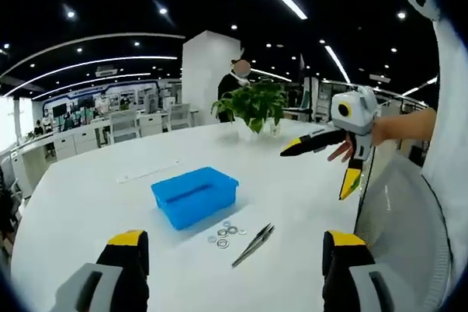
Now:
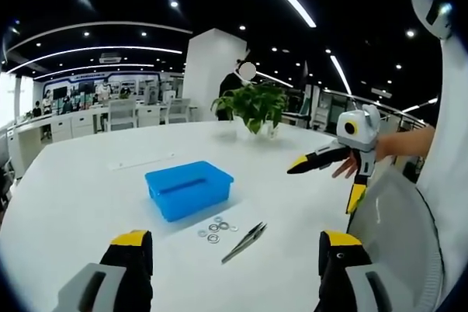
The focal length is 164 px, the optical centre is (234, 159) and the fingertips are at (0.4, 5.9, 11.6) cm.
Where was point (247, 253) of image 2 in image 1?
[256, 255]
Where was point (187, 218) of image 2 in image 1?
[195, 225]
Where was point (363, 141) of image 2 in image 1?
[358, 124]
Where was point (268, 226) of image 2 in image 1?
[276, 227]
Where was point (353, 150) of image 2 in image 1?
[349, 133]
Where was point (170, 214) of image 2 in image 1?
[178, 222]
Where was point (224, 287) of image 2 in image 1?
[235, 290]
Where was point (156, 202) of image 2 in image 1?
[164, 211]
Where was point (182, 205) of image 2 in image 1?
[190, 212]
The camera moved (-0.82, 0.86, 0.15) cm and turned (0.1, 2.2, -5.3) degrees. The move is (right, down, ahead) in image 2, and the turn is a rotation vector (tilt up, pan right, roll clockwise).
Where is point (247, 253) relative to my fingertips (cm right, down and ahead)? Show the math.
Match in image 1: (256, 255)
Lens distortion: too large to triangulate
Depth ≈ 23.0 cm
Right of the camera ≈ 2.0 cm
Down from the camera ≈ 14.9 cm
From the fingertips = (right, down, depth) - fingertips = (2.0, 14.9, 23.0) - (0.4, 5.9, 11.6) = (1.6, 9.0, 11.4) cm
Between the fingers? no
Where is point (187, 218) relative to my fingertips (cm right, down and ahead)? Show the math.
Match in image 1: (195, 225)
Lens distortion: small
Without the rotation = (195, 225) rotated by (-0.1, -2.2, 5.3) degrees = (182, 222)
Parallax in x = 182 - 187 = -5 px, too small to triangulate
Depth ≈ 29.0 cm
Right of the camera ≈ -9.0 cm
Down from the camera ≈ 11.3 cm
From the fingertips = (right, down, depth) - fingertips = (-9.0, 11.3, 29.0) - (0.4, 5.9, 11.6) = (-9.4, 5.4, 17.4) cm
Between the fingers? no
